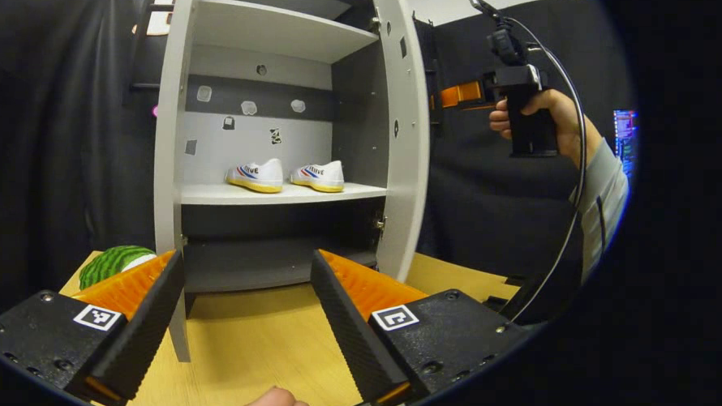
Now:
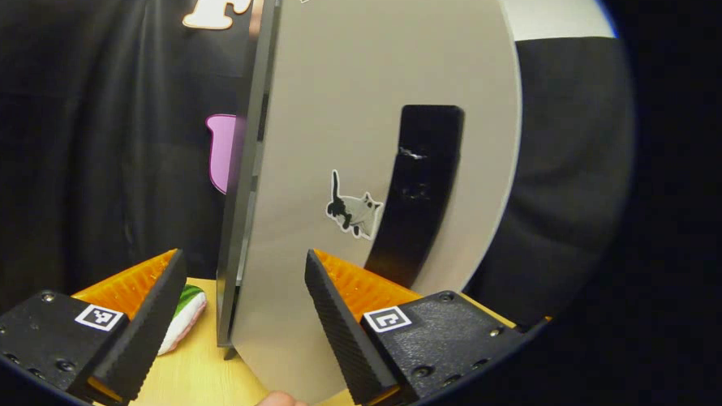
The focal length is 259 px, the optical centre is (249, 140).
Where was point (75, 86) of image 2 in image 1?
[46, 78]
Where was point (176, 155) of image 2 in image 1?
[127, 143]
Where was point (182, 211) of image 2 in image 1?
[135, 194]
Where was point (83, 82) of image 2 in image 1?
[52, 76]
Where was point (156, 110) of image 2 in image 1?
[109, 106]
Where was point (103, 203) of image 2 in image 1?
[65, 185]
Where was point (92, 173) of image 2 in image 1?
[57, 156]
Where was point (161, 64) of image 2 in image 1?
[114, 67]
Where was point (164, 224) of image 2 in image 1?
[120, 213]
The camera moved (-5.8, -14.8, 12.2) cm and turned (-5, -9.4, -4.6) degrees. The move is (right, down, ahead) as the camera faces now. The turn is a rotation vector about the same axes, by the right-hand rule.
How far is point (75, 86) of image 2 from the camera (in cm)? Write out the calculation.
In image 1: (46, 78)
Lens distortion: too large to triangulate
Depth ≈ 48.5 cm
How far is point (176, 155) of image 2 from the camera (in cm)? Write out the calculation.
In image 1: (127, 143)
Lens distortion: too large to triangulate
Depth ≈ 78.4 cm
